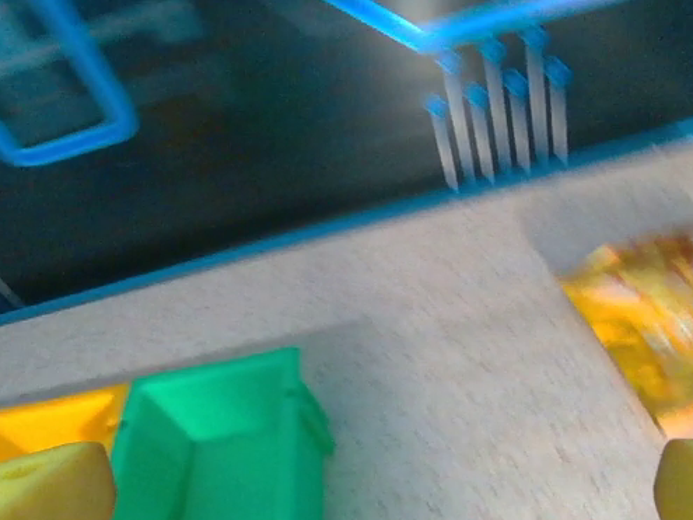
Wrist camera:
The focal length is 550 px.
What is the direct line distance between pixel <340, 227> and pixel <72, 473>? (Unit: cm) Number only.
46.9
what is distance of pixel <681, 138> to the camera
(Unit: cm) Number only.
50.3
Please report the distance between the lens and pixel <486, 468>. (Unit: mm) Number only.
334
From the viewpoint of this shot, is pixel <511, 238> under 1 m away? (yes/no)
yes
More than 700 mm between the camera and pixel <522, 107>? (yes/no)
no
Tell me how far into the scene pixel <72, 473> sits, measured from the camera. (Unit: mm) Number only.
83
